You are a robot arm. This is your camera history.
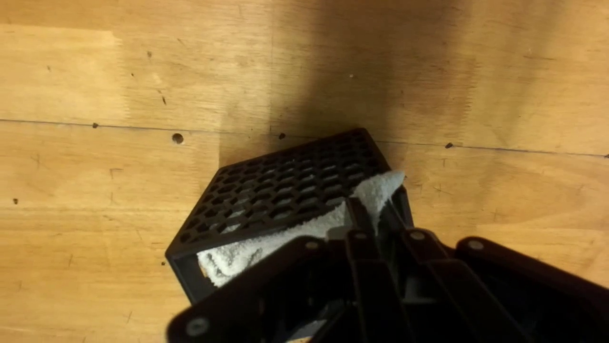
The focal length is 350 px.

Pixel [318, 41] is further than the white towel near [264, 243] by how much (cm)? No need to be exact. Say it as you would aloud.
Nine centimetres.
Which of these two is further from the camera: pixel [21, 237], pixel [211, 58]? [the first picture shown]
Pixel [21, 237].
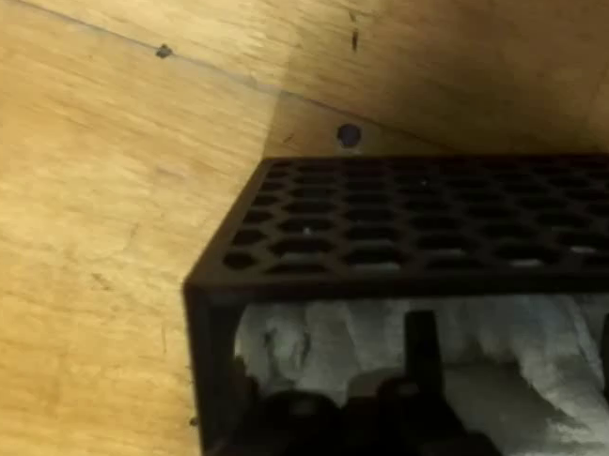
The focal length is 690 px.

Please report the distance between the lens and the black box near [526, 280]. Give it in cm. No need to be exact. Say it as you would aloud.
Thirteen centimetres.
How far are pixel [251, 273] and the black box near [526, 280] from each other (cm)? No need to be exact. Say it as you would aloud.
Five centimetres.
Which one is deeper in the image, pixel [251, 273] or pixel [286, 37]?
Pixel [286, 37].
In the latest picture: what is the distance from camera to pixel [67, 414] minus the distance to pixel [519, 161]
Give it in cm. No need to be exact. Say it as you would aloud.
Six centimetres.
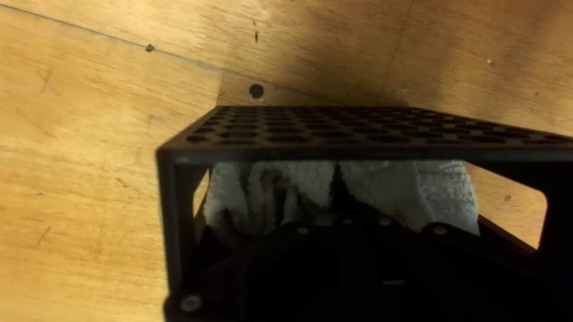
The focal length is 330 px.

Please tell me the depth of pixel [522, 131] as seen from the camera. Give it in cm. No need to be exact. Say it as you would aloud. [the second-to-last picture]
Twenty-five centimetres.
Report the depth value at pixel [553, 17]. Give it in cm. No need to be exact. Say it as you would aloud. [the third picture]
Twenty-two centimetres.
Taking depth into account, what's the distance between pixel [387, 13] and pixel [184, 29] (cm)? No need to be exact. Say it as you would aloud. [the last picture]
Thirteen centimetres.
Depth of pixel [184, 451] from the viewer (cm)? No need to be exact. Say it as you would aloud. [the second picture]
Twenty-nine centimetres.
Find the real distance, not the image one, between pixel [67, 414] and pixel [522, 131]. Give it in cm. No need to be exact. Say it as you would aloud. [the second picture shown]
Twenty-one centimetres.
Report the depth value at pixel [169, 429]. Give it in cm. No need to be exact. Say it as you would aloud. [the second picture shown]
Twenty-nine centimetres.
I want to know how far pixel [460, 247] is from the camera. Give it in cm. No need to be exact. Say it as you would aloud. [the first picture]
Twelve centimetres.
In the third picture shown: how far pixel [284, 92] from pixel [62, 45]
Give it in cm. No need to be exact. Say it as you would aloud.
Fourteen centimetres.
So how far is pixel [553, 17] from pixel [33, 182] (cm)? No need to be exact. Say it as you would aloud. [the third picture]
Thirty-six centimetres.
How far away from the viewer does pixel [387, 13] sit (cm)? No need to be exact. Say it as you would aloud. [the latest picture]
Twenty-one centimetres.
